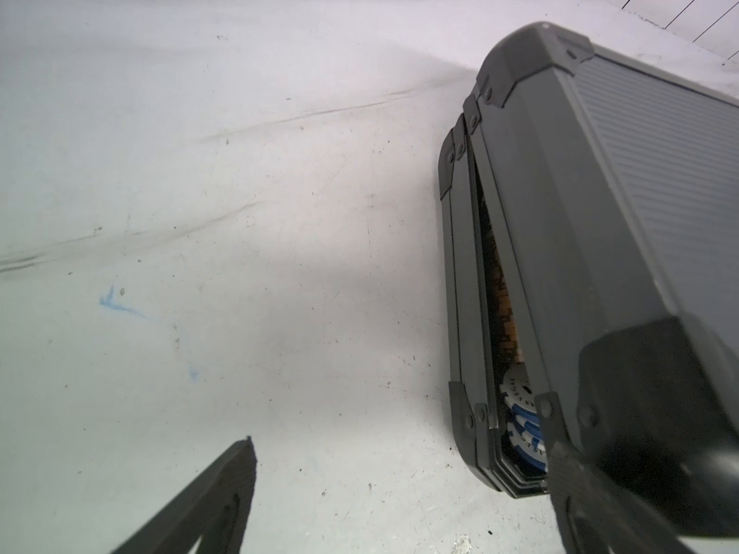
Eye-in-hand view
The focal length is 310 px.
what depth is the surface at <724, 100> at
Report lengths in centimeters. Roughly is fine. 17 centimetres
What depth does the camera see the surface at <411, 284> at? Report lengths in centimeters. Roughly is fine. 20 centimetres
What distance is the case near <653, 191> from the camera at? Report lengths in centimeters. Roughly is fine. 12 centimetres
